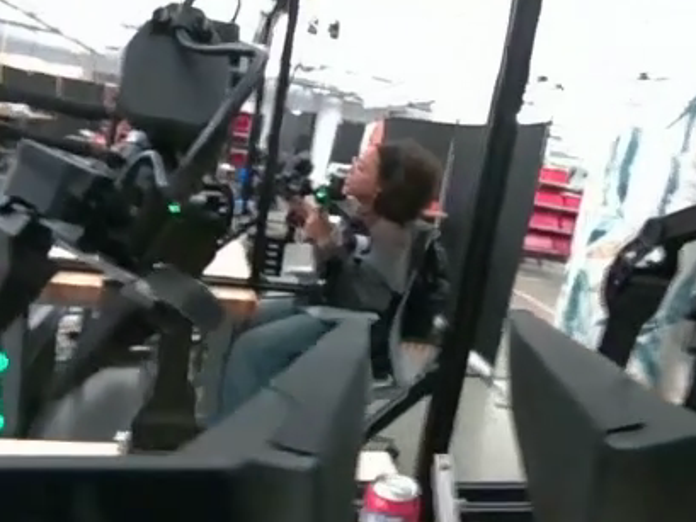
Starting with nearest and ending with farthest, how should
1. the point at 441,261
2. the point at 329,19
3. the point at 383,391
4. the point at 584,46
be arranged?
the point at 383,391 < the point at 441,261 < the point at 584,46 < the point at 329,19

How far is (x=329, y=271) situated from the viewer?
6.612 feet

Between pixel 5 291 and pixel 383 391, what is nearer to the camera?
pixel 5 291

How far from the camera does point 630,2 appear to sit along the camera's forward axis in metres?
3.728

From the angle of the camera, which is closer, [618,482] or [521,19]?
[618,482]

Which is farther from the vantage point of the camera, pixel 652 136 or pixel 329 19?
pixel 329 19

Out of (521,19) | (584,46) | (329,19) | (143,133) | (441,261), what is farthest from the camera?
(329,19)

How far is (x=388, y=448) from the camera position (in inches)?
36.90

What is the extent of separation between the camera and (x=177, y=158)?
13.48 inches

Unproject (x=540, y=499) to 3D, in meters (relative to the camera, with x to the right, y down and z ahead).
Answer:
(0.031, 0.038, 0.087)

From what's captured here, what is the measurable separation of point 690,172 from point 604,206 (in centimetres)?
58.4

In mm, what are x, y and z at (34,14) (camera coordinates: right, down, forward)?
(-2669, -2109, 4748)

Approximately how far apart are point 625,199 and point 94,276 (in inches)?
79.49

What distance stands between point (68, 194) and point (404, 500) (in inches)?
19.51

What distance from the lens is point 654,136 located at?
2100 mm

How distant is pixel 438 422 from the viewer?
75.5 cm

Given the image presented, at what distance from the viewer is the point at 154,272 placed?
340mm

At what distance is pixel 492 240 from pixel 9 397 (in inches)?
72.80

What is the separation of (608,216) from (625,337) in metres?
1.743

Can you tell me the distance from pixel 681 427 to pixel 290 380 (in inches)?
1.95

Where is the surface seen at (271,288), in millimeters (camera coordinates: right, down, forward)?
(-271, 97, 1998)

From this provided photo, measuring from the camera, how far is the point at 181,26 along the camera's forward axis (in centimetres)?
31.6

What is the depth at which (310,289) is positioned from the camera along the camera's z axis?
2016 millimetres
